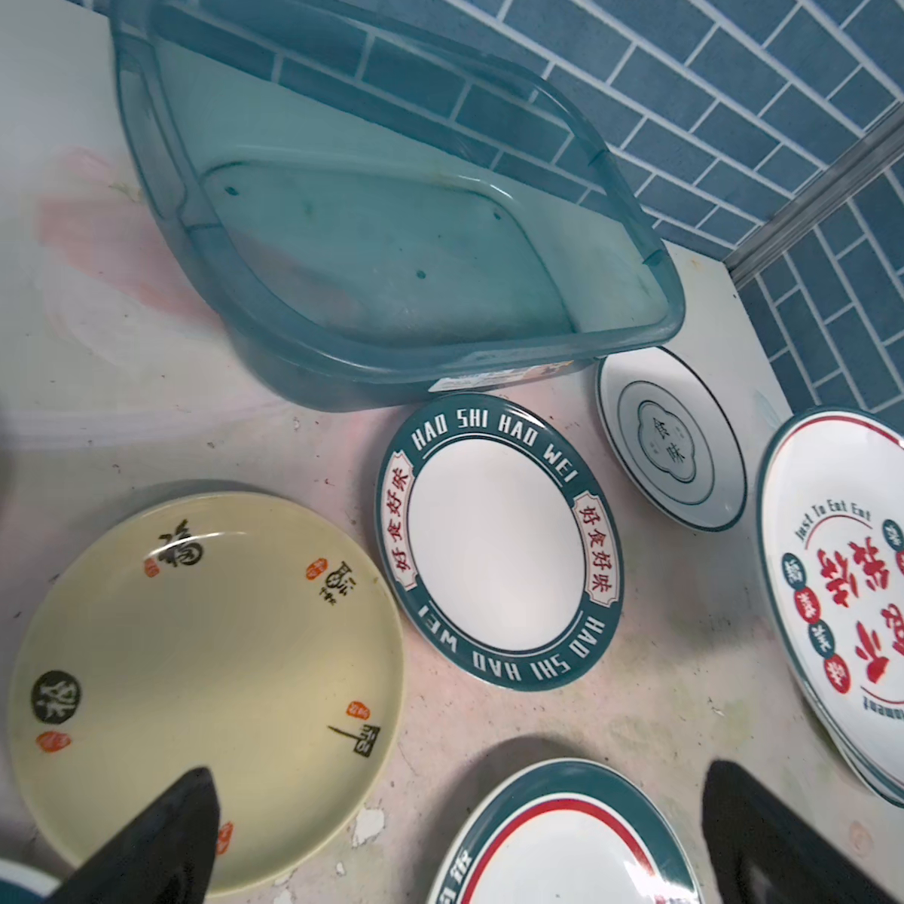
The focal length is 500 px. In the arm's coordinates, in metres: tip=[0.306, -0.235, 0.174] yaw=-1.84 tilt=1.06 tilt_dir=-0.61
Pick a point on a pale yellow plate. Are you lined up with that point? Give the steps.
Pale yellow plate: pixel (208, 666)
Going straight down, the gripper lands at: (268, 774)
Error right in the picture ~ -0.032 m
Error up in the picture ~ 0.039 m
Picture right, in the arm's axes = (cos(yaw), sin(yaw)) = (cos(-1.84), sin(-1.84)) = (-0.266, -0.964)
Picture up, in the arm's axes = (-sin(yaw), cos(yaw)) = (0.964, -0.266)
Move = error right * picture right + error up * picture up = -0.032 * (-0.266, -0.964) + 0.039 * (0.964, -0.266) = (0.046, 0.020) m
New position = tip + move = (0.306, -0.235) + (0.046, 0.020) = (0.352, -0.215) m
Distance to move = sqrt(0.046**2 + 0.020**2) = 0.050 m
Lined up (within 0.02 m)? 0.050 >= 0.02, so no
